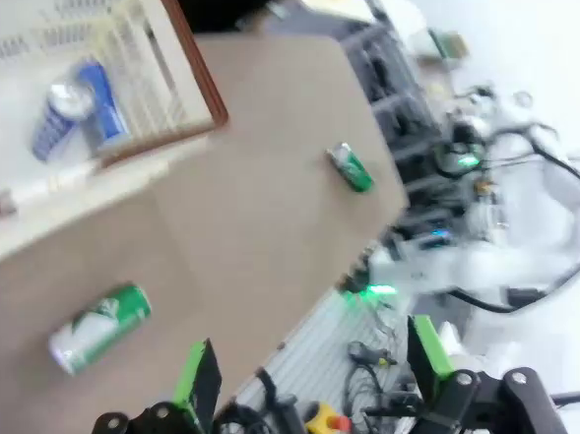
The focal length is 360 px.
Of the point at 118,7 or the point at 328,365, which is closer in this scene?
the point at 118,7

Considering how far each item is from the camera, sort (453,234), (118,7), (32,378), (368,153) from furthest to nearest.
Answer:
(453,234), (368,153), (118,7), (32,378)

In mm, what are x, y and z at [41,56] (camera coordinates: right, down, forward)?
(-354, -231, 384)

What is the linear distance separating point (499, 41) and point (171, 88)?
13.301ft

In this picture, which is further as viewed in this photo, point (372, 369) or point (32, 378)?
point (372, 369)

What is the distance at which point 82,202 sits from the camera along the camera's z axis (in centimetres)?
33.3

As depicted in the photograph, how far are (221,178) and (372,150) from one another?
58.4 centimetres

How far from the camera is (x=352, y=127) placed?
0.975 m

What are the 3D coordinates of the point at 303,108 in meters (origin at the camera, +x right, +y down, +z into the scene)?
(0.032, -0.258, 0.824)

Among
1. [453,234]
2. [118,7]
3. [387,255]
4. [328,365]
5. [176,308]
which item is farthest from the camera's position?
[453,234]

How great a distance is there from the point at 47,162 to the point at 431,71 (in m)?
2.839

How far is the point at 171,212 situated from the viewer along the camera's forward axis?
1.689ft

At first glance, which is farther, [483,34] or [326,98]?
[483,34]

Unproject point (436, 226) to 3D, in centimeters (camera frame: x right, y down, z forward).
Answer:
(139.5, 8.8, 320.6)

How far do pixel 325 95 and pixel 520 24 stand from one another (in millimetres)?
3533

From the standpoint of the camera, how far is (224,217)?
0.584 meters

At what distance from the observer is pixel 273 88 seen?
29.95 inches

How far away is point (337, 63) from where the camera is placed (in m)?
1.013

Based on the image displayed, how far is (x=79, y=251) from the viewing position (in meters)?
0.397

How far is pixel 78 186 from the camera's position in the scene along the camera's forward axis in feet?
0.832

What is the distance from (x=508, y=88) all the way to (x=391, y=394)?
3669 mm

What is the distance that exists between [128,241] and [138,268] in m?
0.038

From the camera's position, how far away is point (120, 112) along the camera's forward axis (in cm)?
43.3
